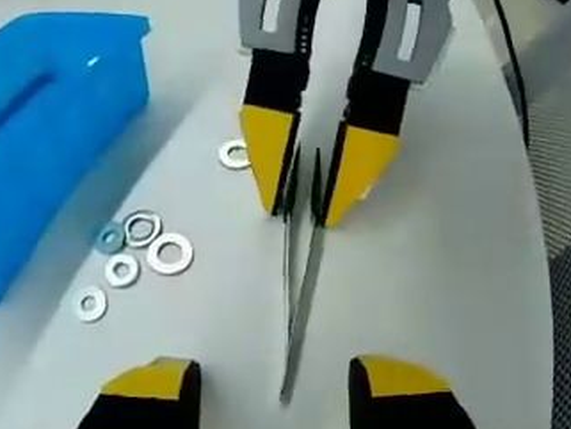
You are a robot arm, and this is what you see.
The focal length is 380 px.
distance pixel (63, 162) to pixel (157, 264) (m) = 0.068
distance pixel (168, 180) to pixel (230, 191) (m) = 0.032
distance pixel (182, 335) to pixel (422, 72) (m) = 0.133
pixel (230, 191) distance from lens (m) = 0.175
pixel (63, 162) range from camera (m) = 0.152
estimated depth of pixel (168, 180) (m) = 0.176
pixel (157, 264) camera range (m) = 0.147
